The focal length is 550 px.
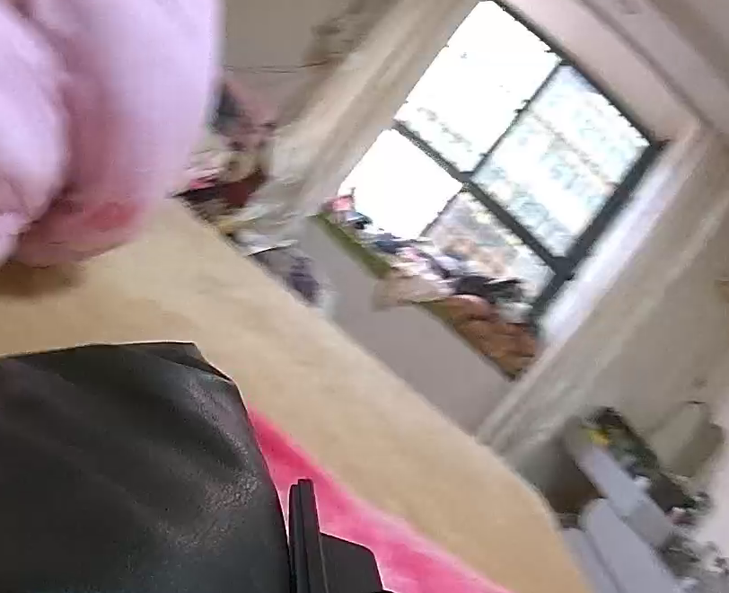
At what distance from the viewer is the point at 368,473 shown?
924 millimetres

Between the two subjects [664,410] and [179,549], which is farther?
[664,410]

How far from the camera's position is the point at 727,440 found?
2.345 metres

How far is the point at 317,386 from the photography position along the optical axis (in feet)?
3.738

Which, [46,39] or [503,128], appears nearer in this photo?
[46,39]

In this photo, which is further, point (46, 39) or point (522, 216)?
point (522, 216)

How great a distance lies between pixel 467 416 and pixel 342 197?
139.8 cm

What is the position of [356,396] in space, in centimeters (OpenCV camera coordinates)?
(-1.6, 23.2, 127.7)

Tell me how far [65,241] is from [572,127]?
3.574 metres

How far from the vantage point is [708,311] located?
9.515ft

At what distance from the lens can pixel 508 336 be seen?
298.8 cm

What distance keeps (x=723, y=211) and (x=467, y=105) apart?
1.755 metres

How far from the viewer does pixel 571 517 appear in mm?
2523

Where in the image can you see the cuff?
[26,512]

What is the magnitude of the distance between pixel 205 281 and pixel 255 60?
1.842 meters

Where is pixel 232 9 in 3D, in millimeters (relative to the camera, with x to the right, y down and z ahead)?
(-622, -1524, 2570)

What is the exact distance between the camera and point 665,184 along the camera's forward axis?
2.905 meters

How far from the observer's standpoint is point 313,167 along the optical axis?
264.9cm
